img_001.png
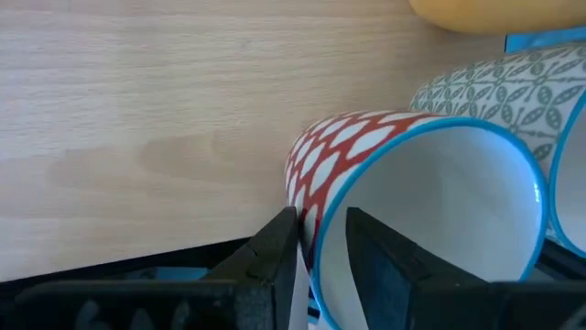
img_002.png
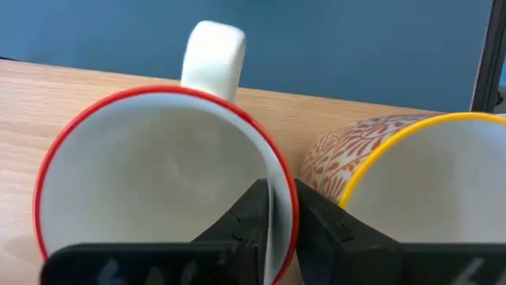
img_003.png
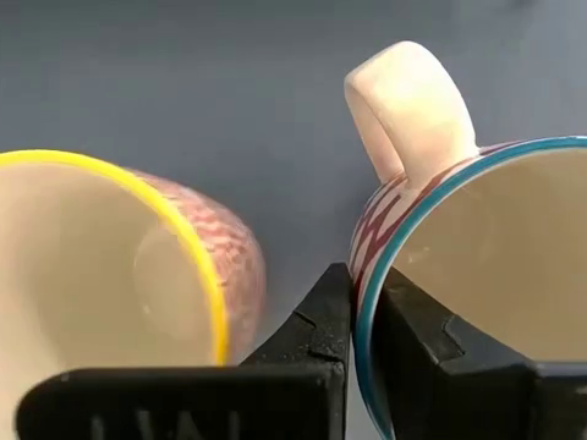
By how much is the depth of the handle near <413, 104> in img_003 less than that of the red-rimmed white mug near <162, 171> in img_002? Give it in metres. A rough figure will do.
0.06 metres

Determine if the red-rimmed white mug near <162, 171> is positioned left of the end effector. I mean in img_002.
yes

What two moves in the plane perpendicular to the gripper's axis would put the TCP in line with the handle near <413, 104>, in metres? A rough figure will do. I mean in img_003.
0.01 metres to the right, then 0.05 metres up

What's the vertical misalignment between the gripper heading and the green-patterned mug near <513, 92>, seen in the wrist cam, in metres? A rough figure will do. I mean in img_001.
0.04 metres up

